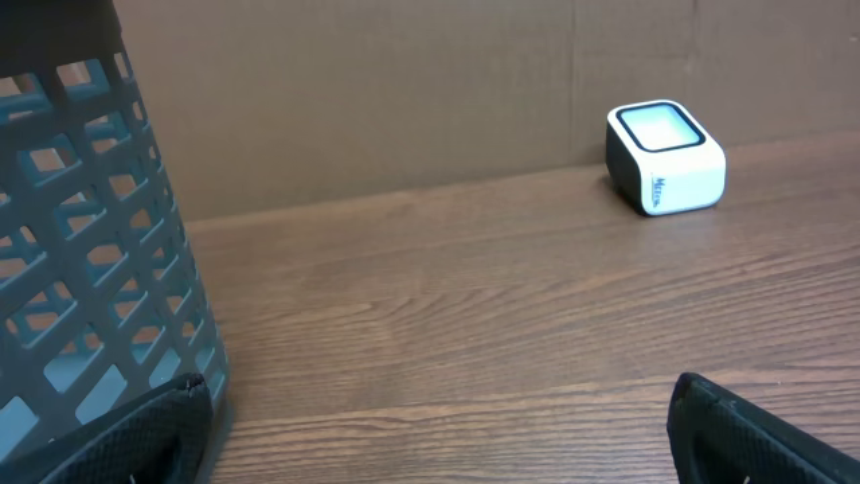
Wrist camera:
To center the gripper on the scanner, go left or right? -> right
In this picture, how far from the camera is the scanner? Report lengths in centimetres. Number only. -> 43.9
